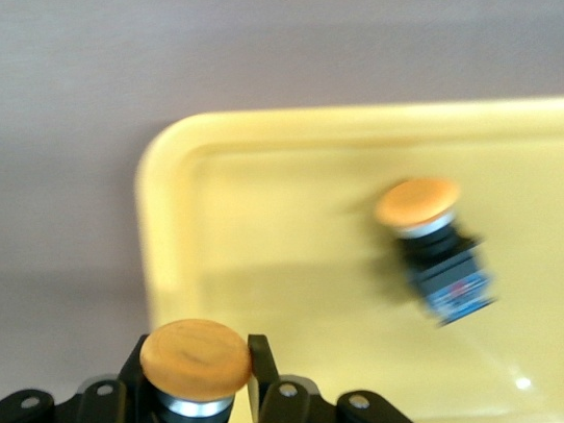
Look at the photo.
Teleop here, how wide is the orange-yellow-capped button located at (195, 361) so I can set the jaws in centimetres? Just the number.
3.7
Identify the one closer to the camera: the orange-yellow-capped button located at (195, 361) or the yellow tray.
orange-yellow-capped button
